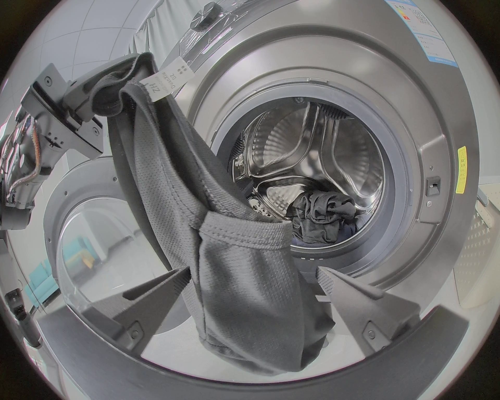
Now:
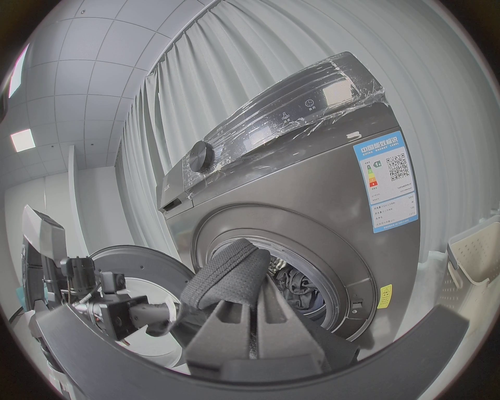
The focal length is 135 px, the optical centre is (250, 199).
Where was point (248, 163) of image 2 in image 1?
out of view
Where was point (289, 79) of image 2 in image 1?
out of view
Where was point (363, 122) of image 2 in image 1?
out of view
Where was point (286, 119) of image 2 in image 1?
out of view
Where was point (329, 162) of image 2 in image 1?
out of view
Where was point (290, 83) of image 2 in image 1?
out of view
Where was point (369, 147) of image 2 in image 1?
out of view
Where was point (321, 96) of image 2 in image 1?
out of view
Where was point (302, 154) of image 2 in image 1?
out of view
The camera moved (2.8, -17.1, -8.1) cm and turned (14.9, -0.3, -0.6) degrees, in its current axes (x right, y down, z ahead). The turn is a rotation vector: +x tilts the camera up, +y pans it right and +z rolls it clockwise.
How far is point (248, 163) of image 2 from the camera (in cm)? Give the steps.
Match in image 1: out of view, so can't triangulate
Depth ~ 20.0 cm
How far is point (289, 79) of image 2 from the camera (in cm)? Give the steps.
Match in image 1: out of view, so can't triangulate
Depth ~ 14.7 cm
